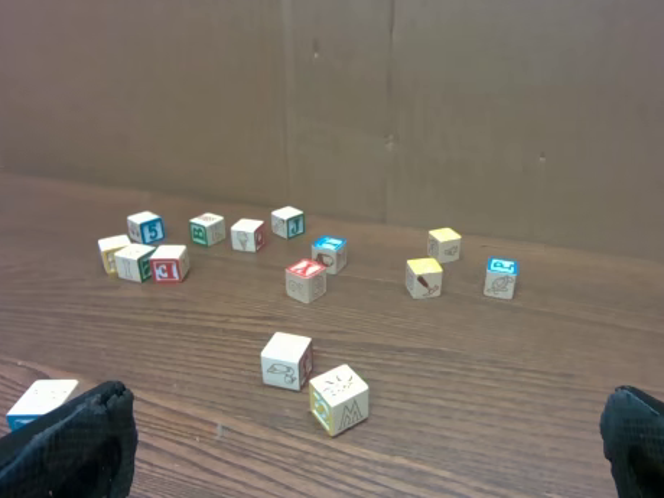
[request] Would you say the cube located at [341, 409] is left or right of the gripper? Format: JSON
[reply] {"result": "left"}
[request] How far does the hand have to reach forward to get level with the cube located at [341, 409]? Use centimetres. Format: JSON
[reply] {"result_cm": 16.3}
